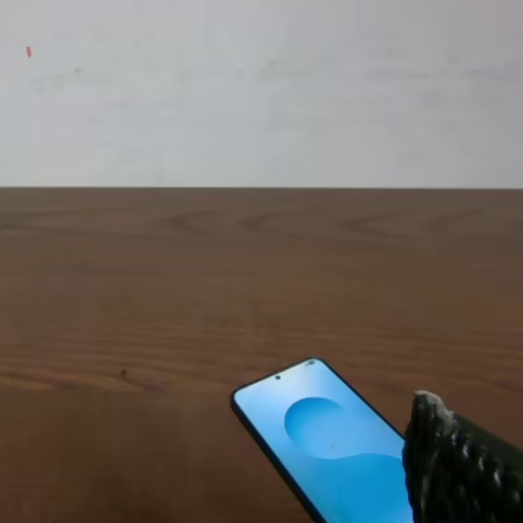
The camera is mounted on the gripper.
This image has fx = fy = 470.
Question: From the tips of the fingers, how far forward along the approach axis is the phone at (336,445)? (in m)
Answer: 0.128 m.

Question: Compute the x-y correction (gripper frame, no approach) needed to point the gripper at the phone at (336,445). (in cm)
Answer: 8.3 cm to the right / 14.4 cm down.

